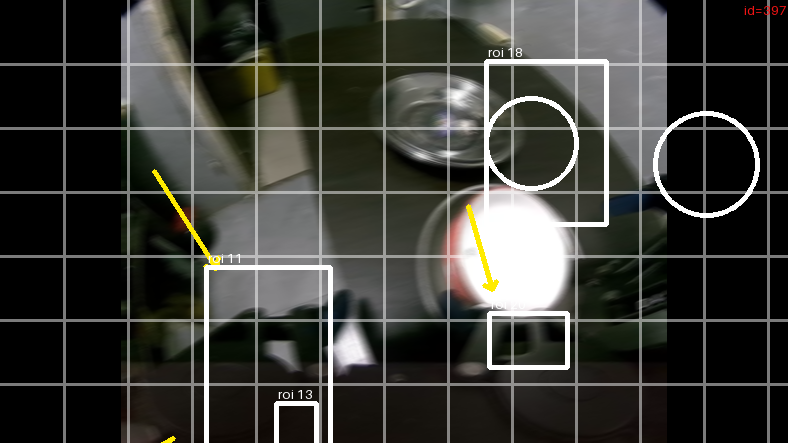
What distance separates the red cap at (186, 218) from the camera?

The camera is 0.804 m from the red cap at (186, 218).

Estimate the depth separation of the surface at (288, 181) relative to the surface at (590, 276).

My estimate is 1.002 m.

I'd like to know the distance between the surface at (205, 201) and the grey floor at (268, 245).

~0.413 m

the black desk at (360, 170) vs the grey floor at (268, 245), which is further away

The grey floor, it's more distant.

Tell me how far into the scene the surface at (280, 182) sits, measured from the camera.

I'd estimate 1.129 m.

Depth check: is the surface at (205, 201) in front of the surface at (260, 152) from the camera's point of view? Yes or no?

yes

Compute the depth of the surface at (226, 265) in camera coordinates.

That's 0.942 m.

